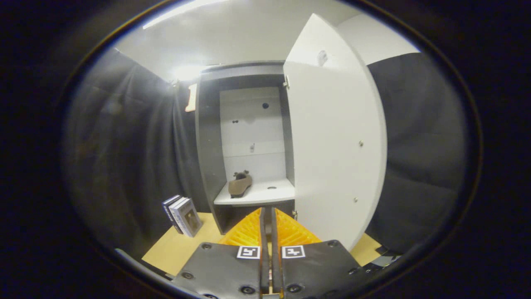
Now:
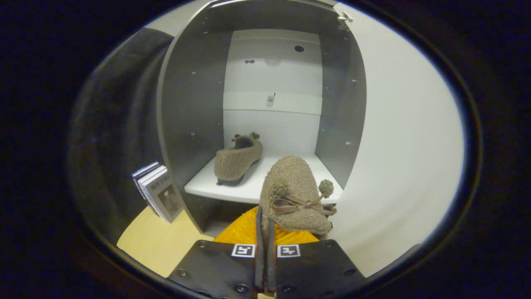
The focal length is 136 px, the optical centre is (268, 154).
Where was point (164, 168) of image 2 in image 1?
[187, 198]
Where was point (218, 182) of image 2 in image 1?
[231, 197]
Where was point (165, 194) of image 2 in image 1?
[188, 215]
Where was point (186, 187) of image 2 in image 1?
[215, 201]
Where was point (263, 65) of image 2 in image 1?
[244, 123]
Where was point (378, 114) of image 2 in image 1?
[299, 154]
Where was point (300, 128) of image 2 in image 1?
[273, 162]
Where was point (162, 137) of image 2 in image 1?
[203, 176]
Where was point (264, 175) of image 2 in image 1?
[255, 191]
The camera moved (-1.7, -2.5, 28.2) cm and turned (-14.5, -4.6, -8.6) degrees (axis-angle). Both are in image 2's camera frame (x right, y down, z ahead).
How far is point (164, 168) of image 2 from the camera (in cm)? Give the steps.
In image 1: (187, 198)
Lens distortion: too large to triangulate
Estimated depth ≈ 42.3 cm
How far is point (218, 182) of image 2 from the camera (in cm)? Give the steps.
In image 1: (231, 197)
Lens distortion: too large to triangulate
Estimated depth ≈ 26.4 cm
